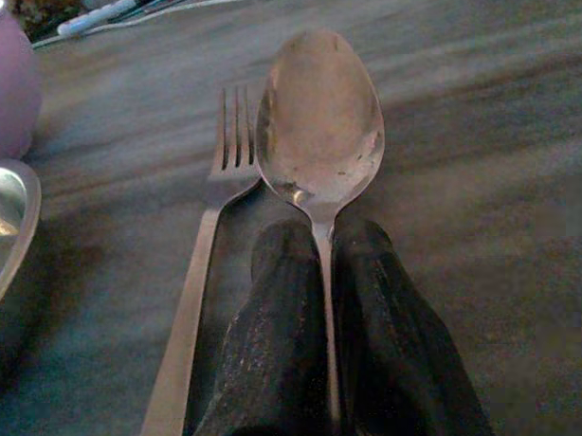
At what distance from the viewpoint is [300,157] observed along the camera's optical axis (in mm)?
121

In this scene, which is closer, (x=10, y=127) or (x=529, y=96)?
(x=529, y=96)

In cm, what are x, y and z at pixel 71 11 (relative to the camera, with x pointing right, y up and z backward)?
(-23.3, 21.9, -40.7)

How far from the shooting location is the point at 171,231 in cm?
13.6

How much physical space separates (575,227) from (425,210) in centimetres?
3.6

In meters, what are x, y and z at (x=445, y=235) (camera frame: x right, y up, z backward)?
(0.042, -0.005, -0.103)

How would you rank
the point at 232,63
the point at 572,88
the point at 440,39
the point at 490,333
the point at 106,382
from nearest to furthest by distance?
the point at 490,333 → the point at 106,382 → the point at 572,88 → the point at 440,39 → the point at 232,63

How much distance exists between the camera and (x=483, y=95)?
137 mm

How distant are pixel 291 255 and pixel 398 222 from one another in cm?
4.3

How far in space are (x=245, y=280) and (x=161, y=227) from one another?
0.047 metres

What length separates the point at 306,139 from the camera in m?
0.121

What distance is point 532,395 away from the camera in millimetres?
75

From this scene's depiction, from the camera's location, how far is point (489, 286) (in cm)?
9.1

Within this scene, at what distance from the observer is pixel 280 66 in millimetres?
116

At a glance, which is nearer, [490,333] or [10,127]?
[490,333]

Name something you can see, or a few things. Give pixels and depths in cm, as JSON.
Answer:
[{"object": "spoon", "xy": [319, 116], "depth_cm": 12.0}]

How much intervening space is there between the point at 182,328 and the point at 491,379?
2.90 inches

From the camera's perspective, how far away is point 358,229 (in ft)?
0.313
